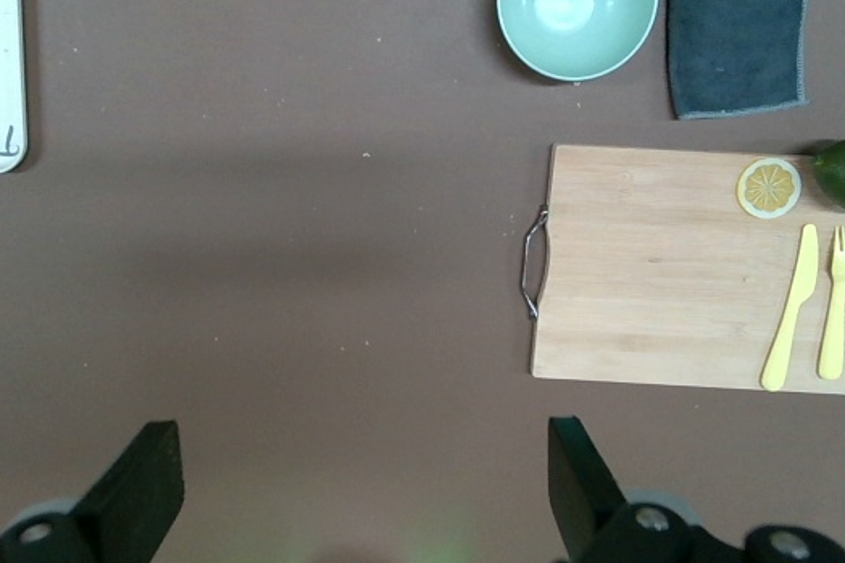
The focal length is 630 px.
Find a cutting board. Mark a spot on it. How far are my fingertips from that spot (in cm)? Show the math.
Where the fingertips would meet: at (365, 428), depth ≈ 16.4 cm
Cutting board: at (666, 283), depth ≈ 60.9 cm
Forward = object depth − fingertip depth = 60.9 − 16.4 = 44.5 cm
Right of the fingertips ≈ 26.6 cm
Down from the fingertips ≈ 2.1 cm
Straight-line distance = √(forward² + right² + down²) = √(44.5² + 26.6² + 2.1²) = 51.9 cm
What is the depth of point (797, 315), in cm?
61.0
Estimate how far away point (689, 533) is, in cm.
10.1
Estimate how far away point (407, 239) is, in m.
0.614
